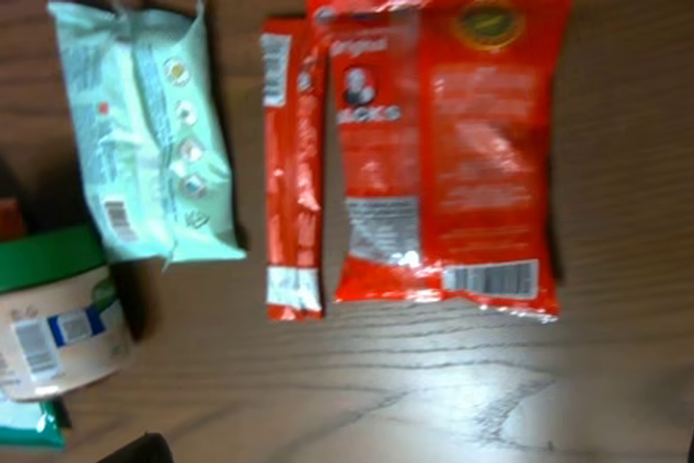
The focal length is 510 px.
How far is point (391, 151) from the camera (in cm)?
22.4
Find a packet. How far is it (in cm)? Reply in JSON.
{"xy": [292, 52], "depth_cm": 24.3}
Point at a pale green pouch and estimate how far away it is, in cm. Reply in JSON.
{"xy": [157, 171], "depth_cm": 26.0}
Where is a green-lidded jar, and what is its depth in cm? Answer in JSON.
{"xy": [44, 313], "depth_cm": 25.5}
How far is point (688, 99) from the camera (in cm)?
22.6
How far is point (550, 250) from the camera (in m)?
0.257
